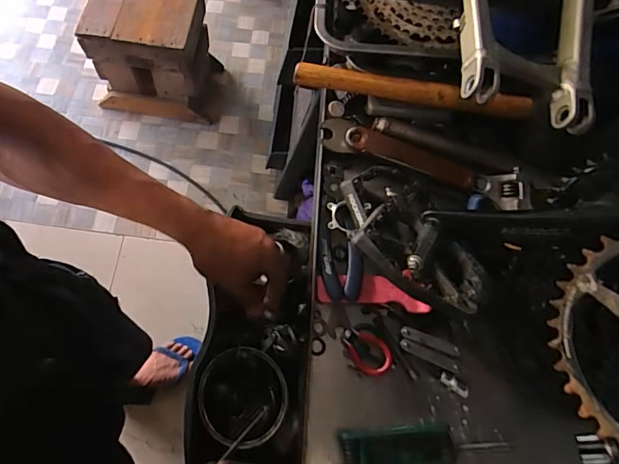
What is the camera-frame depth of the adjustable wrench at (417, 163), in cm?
52.4
